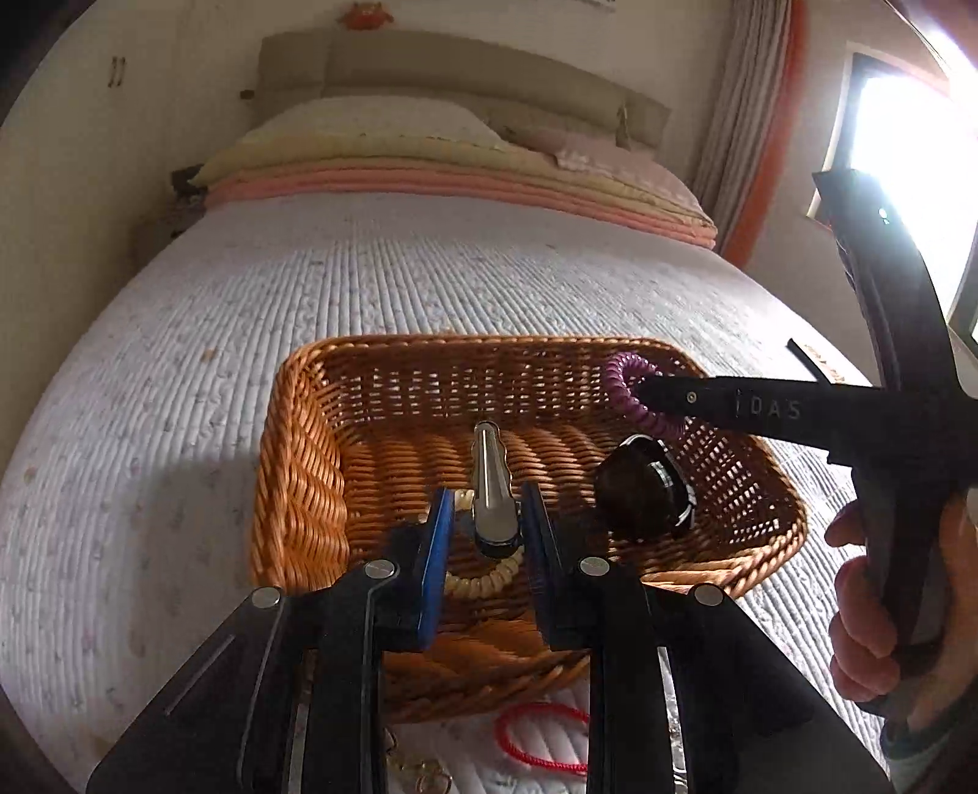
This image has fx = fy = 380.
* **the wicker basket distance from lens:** 15cm
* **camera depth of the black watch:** 18cm
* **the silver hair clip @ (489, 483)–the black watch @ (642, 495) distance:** 9cm
